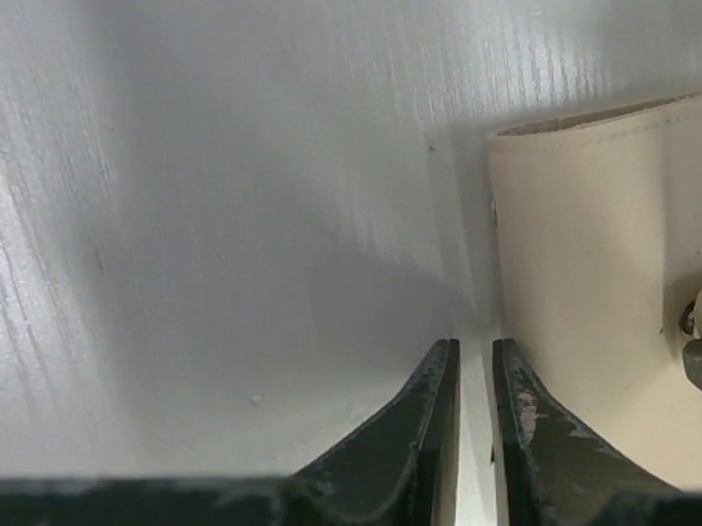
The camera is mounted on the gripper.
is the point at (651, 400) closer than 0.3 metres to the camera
Yes.
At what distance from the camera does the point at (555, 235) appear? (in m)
0.133 metres.
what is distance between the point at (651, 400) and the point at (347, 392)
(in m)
0.069 metres.
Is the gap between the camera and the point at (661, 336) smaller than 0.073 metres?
No.
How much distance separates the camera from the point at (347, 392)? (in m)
0.143 metres.
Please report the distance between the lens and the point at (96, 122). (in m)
0.119 metres.
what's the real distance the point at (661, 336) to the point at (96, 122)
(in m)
0.119 metres.
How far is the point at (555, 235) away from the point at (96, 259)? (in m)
0.082 metres.
